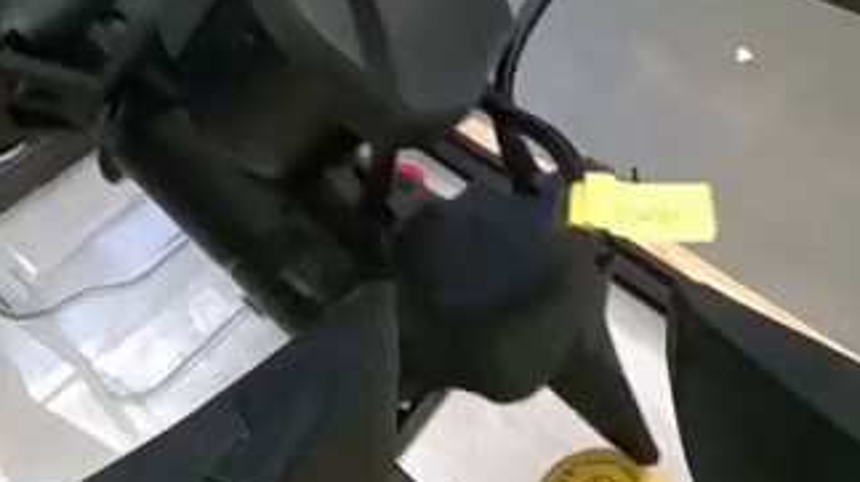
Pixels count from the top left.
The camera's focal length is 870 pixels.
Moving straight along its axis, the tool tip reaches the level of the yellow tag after 5.2 inches.
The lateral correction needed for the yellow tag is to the right.
